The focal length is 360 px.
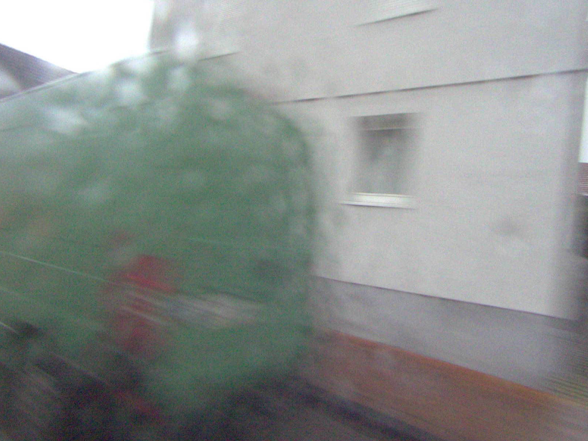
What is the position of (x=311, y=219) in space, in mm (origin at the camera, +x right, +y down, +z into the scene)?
(140, -8, 2979)

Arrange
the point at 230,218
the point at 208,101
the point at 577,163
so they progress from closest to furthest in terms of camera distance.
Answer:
the point at 208,101, the point at 230,218, the point at 577,163

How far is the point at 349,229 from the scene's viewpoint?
17.5ft

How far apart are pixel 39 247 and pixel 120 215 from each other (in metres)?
0.79

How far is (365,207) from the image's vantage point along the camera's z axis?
5235 millimetres

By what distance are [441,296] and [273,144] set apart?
3.22 meters

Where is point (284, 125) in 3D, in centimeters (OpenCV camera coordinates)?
(-7, -67, 269)

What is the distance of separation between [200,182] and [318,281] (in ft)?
4.77

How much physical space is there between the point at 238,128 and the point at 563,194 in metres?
3.80

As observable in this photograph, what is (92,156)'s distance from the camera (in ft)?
6.90

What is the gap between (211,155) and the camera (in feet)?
6.93

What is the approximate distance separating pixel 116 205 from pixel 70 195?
47 cm

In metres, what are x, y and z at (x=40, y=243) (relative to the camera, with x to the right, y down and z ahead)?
(-1.56, 0.13, 2.21)

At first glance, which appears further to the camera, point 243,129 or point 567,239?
point 567,239

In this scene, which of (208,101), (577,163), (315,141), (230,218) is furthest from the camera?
(577,163)

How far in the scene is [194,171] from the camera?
198cm

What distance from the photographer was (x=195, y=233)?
6.47 ft

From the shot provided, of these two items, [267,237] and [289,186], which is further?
[289,186]

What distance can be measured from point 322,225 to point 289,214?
51cm

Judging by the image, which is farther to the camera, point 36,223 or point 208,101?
point 36,223

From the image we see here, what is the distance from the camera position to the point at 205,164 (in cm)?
207

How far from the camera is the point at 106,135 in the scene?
210 cm

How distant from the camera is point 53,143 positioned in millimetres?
2377
